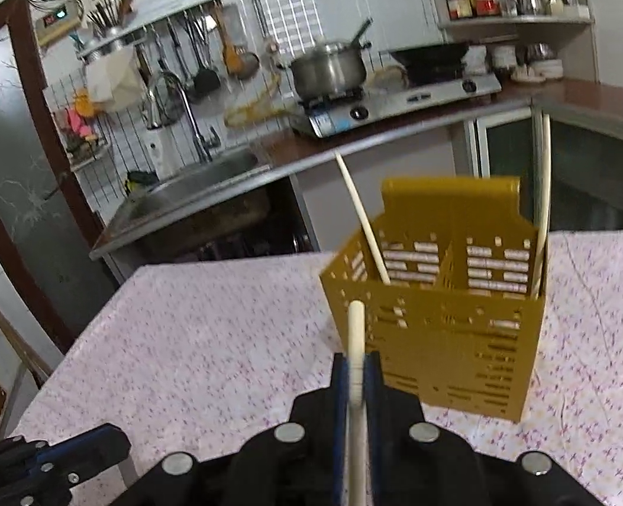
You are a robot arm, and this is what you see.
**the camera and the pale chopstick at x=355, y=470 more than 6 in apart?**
No.

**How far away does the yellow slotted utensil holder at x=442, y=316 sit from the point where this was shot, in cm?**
Approx. 21.7 cm.

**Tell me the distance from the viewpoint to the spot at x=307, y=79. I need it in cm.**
Approx. 108.2 cm.

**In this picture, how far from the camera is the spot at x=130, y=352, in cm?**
Approx. 45.0 cm.

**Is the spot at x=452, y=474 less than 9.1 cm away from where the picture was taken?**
Yes.

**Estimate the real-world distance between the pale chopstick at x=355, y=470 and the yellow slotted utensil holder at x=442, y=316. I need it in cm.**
Approx. 13.8 cm.

